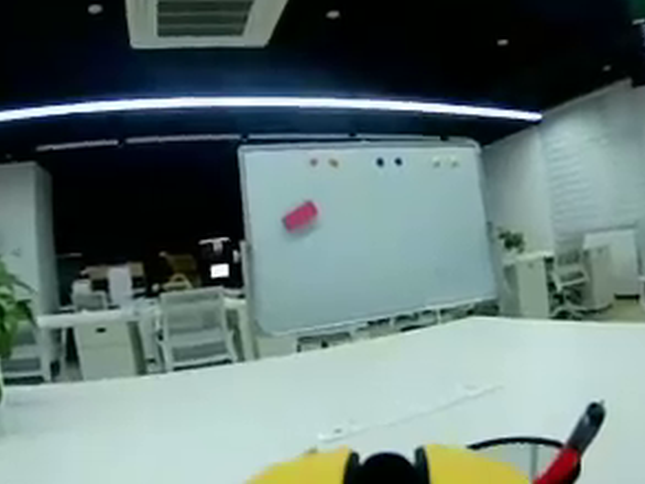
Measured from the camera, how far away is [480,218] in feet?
5.368

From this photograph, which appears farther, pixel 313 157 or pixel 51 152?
pixel 51 152

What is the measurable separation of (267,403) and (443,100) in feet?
16.195

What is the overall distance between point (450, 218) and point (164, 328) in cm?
229.3

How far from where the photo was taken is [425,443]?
504mm

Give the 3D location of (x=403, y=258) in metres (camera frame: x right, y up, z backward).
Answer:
(0.273, -0.056, -1.536)

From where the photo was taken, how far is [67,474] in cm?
47.0

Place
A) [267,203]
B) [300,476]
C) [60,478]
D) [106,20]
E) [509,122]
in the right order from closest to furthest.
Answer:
[300,476] → [60,478] → [267,203] → [106,20] → [509,122]

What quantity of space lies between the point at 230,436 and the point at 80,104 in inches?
153.06

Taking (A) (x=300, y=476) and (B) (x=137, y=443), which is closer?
(A) (x=300, y=476)

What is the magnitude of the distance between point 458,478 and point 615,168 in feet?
18.521

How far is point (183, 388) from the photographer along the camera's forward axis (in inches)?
35.90

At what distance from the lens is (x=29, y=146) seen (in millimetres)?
4928

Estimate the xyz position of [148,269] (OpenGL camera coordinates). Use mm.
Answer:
(-2295, -370, -5774)

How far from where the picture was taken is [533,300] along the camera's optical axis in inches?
160.52

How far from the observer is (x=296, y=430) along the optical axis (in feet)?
2.024

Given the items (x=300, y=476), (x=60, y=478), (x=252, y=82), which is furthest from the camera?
(x=252, y=82)

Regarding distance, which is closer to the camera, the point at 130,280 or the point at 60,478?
the point at 60,478

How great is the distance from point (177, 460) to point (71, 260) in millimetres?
5946

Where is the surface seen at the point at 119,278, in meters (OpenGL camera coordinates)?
(-2.493, -0.455, -5.275)

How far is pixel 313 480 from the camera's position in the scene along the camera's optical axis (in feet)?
0.294

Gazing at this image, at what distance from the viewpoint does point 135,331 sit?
123.10 inches

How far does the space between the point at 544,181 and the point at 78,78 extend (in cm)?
552.4
